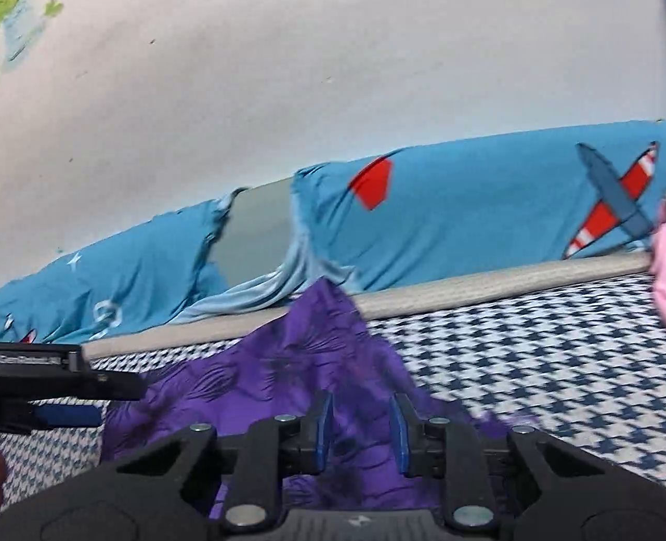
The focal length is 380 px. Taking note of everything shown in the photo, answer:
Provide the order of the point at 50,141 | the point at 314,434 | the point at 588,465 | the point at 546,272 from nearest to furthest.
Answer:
the point at 588,465 → the point at 314,434 → the point at 546,272 → the point at 50,141

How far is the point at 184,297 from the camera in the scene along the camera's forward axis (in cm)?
52.0

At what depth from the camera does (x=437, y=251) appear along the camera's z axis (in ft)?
1.416

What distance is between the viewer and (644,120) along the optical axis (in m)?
0.390

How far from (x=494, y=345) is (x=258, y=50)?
0.491 m

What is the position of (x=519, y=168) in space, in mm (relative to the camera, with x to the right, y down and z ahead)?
(210, -122, 402)

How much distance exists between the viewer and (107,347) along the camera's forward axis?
554 mm

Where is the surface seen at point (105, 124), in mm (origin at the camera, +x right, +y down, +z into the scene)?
(-407, -269, 575)

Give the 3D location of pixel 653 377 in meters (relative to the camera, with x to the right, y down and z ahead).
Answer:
(0.230, 0.071, 0.202)

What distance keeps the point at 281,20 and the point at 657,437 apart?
618mm

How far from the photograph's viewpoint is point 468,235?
1.382 ft

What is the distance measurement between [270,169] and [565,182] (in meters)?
0.393

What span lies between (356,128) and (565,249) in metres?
0.308

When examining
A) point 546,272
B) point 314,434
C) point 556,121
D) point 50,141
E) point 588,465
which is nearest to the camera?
point 588,465

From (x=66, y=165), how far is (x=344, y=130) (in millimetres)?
554

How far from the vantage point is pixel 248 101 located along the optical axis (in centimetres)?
52.2

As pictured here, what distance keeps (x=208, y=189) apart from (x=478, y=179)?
39.4 cm

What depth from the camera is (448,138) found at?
1.573 feet

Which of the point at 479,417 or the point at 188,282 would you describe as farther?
the point at 188,282

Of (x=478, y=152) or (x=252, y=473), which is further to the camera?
(x=478, y=152)

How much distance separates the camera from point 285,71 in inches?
19.57

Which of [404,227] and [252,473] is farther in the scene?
[404,227]

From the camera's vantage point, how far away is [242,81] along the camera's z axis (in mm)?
513
